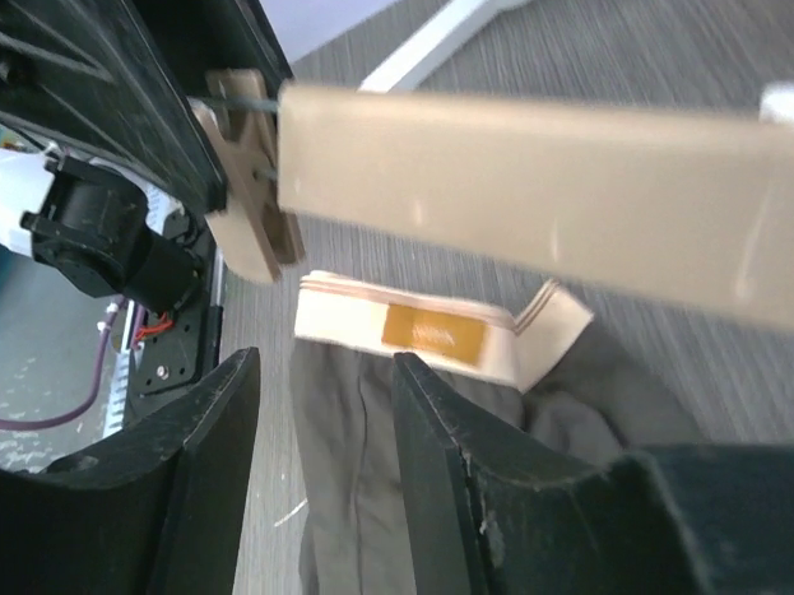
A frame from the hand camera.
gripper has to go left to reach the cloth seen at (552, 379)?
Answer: no
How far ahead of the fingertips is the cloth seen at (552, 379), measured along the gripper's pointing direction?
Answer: 7.5cm or so.
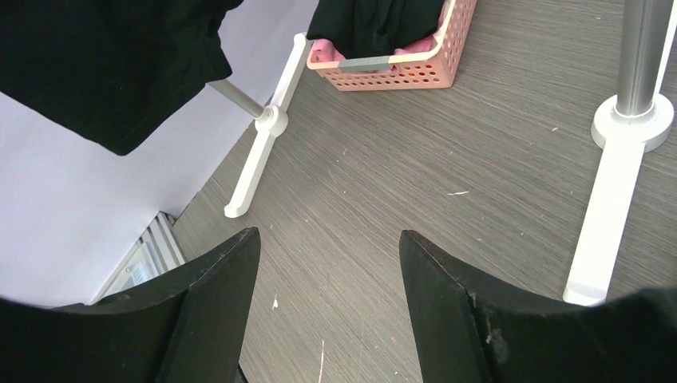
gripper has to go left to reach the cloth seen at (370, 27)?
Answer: no
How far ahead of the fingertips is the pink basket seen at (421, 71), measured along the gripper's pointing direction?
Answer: 32.8cm or so.
